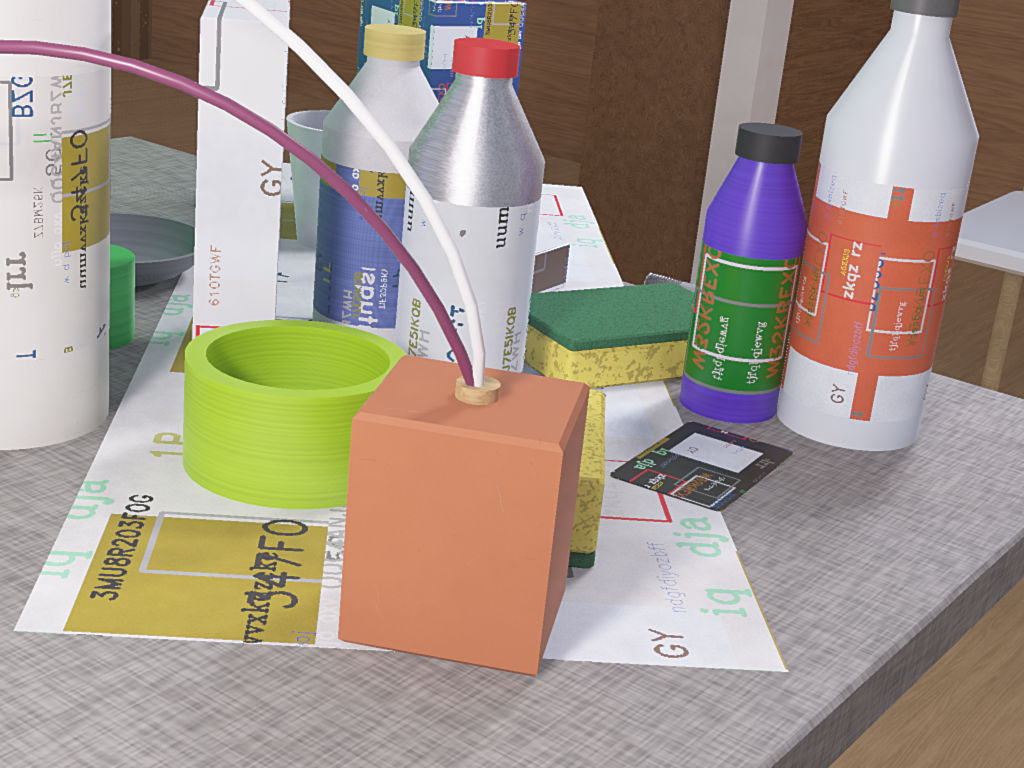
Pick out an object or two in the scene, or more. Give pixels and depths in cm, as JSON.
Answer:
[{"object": "sponge", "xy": [610, 334], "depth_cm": 77.5}]

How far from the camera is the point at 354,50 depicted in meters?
4.824

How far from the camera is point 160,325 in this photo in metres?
0.805

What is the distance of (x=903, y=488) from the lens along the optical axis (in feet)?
2.294

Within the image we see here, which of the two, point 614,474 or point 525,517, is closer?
point 525,517

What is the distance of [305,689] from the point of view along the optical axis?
1.633ft

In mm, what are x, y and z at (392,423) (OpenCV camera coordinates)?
(-38, 13, 495)

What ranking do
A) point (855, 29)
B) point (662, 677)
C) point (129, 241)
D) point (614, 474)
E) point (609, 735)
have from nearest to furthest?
1. point (609, 735)
2. point (662, 677)
3. point (614, 474)
4. point (129, 241)
5. point (855, 29)

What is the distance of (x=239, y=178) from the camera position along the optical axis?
0.676m

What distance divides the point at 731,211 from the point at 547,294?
0.446 feet

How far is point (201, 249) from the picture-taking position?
68.6 centimetres

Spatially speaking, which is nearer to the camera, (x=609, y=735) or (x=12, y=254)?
(x=609, y=735)

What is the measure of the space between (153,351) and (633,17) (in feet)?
7.820

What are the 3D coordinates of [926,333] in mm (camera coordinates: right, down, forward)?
(193, -24, 725)

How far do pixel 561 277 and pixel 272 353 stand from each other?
290mm

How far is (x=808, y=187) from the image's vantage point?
10.135 feet

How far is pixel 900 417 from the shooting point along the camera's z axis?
0.736 m
